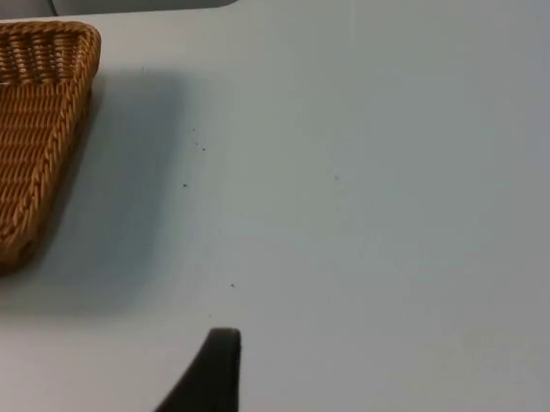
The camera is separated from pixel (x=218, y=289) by 44.5cm.
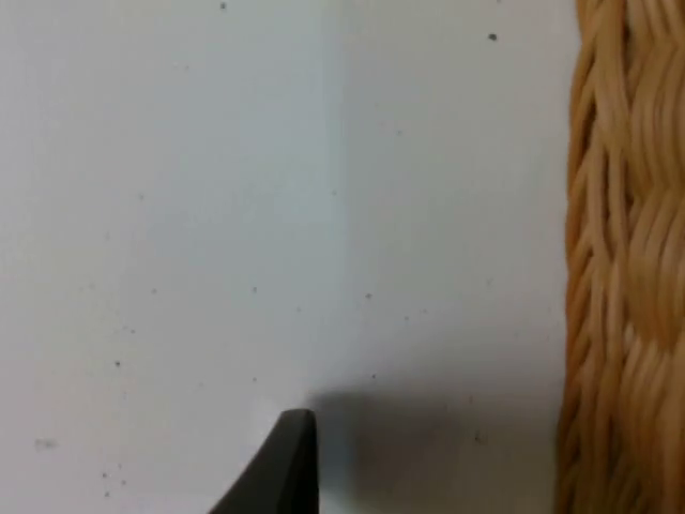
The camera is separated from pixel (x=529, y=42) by 13.0cm.
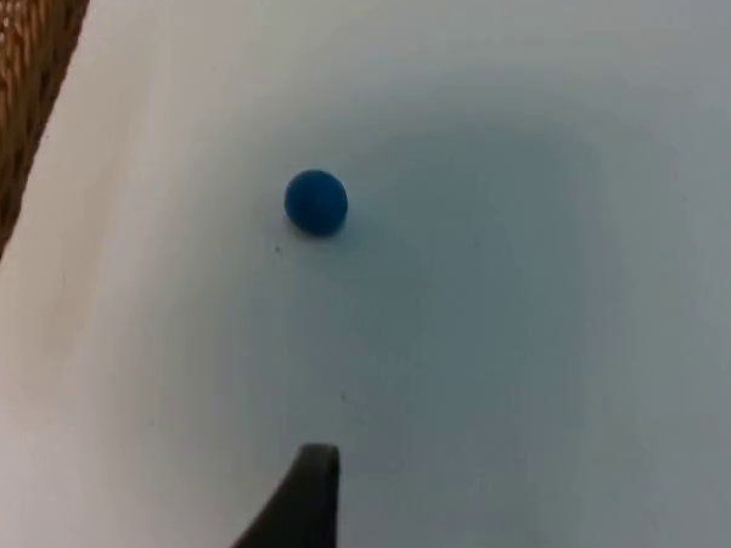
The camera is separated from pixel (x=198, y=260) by 50.8cm.
